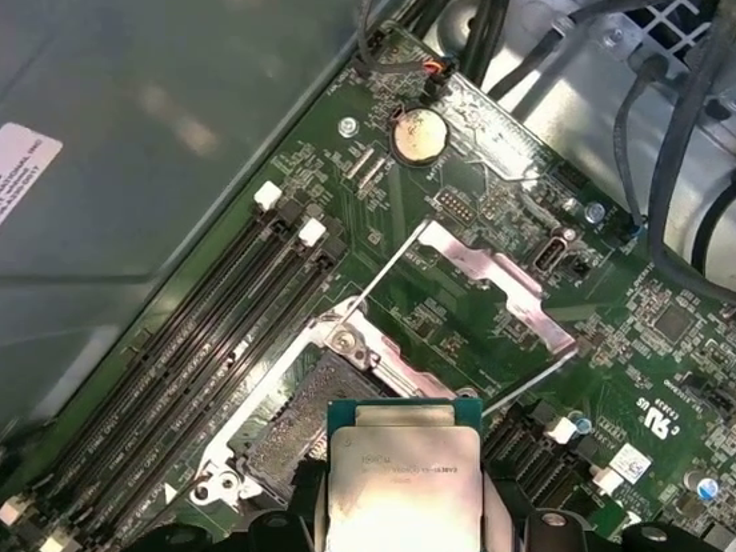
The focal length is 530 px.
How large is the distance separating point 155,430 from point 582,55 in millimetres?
229

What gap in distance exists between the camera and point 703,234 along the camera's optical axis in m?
0.207

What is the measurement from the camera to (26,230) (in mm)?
113

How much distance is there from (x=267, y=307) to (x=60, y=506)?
10.8 cm

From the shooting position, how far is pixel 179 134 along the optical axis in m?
0.140

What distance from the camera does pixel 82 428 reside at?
205mm

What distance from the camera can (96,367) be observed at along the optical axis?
20.8 centimetres

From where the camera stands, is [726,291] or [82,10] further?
[726,291]

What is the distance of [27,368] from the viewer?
0.165m

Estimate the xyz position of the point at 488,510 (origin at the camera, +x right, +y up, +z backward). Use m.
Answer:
(0.032, -0.062, -0.138)

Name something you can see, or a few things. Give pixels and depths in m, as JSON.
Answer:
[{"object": "green motherboard", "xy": [680, 339], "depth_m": 0.204}, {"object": "cpu cover", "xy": [486, 267], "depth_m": 0.204}]

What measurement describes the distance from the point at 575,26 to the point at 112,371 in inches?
9.10

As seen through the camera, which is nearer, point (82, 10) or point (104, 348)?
point (82, 10)

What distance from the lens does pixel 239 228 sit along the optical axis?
0.670 feet

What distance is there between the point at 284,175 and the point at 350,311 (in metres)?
0.058

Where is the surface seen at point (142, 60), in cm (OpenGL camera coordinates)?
(-4.5, 4.3, -10.6)

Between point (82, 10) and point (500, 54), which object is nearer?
point (82, 10)

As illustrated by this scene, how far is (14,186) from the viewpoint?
10.0 centimetres
